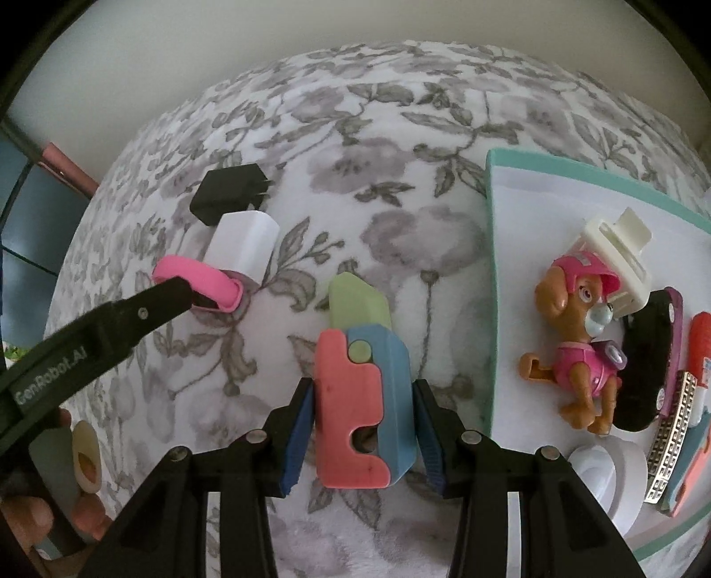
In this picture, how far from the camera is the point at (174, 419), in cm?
That's 15.5 centimetres.
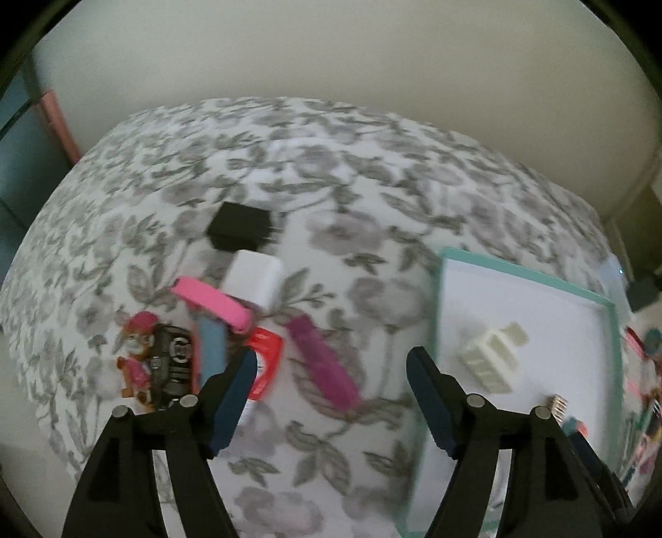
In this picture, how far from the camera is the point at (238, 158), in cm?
That's 29.6 centimetres.
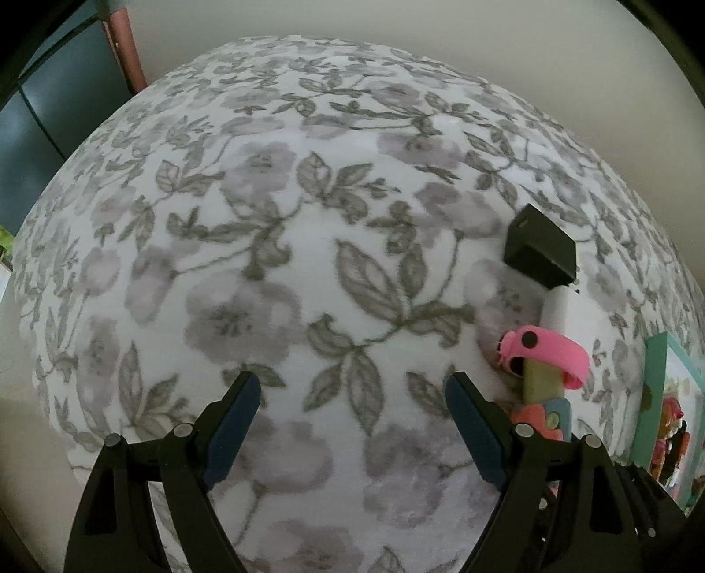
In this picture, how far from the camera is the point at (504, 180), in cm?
That's 19.2 centimetres.
